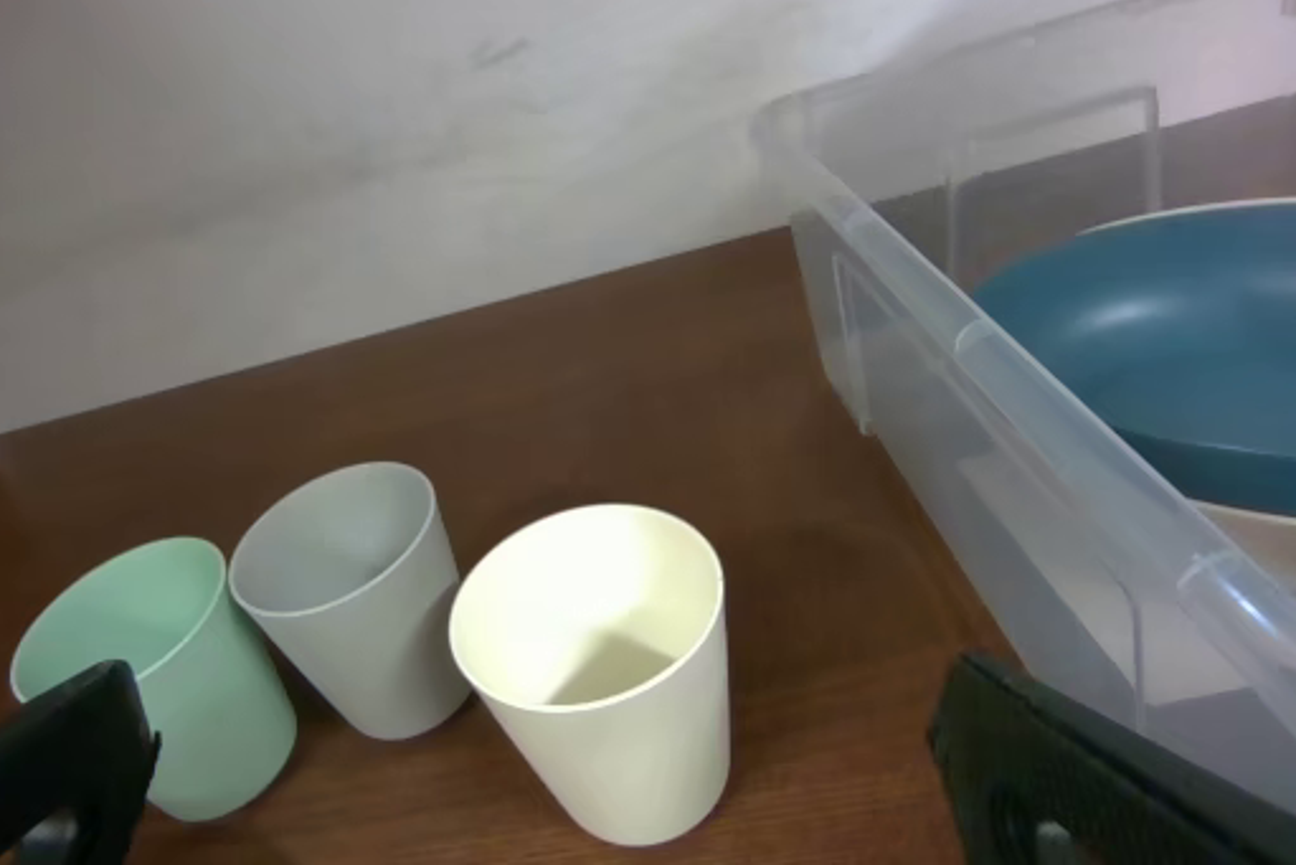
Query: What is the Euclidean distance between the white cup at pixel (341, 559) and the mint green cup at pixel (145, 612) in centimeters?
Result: 8
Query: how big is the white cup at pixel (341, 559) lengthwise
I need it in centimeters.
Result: 10
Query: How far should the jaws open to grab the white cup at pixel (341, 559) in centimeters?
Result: 7
